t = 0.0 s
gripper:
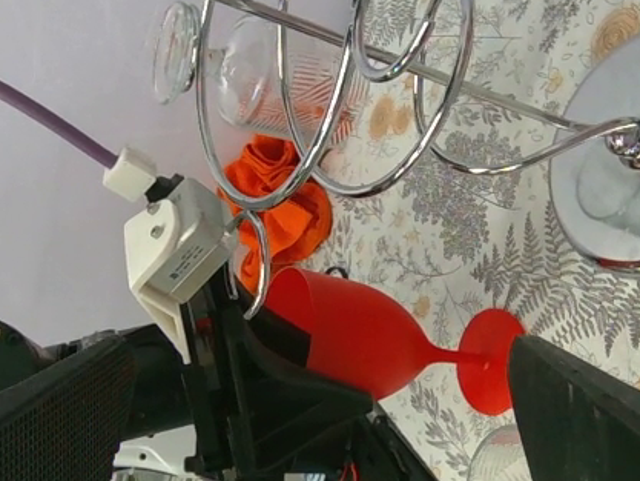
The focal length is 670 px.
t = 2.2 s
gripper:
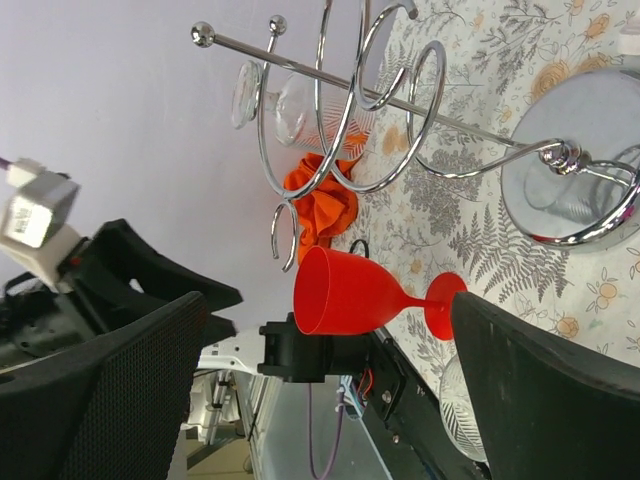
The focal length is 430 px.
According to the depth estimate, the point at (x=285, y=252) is 85.9 centimeters from the camera.
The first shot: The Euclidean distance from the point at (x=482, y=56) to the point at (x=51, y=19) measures 43.5 centimeters.
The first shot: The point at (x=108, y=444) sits 13.0 centimeters from the camera.
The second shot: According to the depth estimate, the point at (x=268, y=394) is 98.6 centimeters from the camera.
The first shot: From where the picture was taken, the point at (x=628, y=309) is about 37.9 centimeters away.
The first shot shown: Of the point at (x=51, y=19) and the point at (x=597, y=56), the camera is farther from the point at (x=51, y=19).
